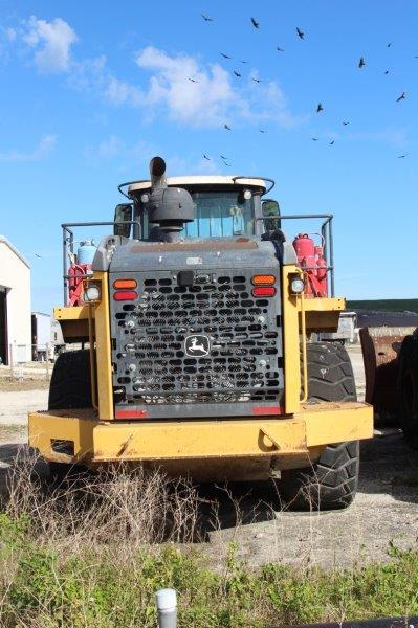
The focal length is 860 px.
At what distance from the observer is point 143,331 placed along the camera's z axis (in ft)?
18.8

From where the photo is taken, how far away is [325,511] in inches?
264

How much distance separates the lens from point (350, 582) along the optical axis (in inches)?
177

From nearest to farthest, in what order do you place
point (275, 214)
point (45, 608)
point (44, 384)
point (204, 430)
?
point (45, 608), point (204, 430), point (275, 214), point (44, 384)

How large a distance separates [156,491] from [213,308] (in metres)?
1.24

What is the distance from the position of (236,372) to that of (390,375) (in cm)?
400

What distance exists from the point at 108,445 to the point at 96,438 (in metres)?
0.09

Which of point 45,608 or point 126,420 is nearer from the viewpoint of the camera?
point 45,608

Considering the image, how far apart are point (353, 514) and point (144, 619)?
2.93 meters

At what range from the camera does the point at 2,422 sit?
572 inches

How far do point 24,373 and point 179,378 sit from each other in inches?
1013

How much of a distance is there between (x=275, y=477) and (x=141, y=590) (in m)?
2.94

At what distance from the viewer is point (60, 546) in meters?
4.69

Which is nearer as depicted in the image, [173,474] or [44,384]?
[173,474]

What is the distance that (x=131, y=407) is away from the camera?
576cm

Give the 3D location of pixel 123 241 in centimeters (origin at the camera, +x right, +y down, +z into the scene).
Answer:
(-68, -58, 681)

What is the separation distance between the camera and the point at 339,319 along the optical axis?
7484 mm

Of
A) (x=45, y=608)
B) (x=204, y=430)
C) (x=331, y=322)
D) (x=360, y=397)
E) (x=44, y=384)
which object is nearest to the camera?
(x=45, y=608)

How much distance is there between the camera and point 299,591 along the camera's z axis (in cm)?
426

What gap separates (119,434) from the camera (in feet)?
17.9

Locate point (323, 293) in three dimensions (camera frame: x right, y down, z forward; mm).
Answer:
(1002, -179, 7543)

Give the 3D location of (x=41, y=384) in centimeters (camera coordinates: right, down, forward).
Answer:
(-485, 205, 2488)

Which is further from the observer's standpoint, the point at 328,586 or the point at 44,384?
the point at 44,384
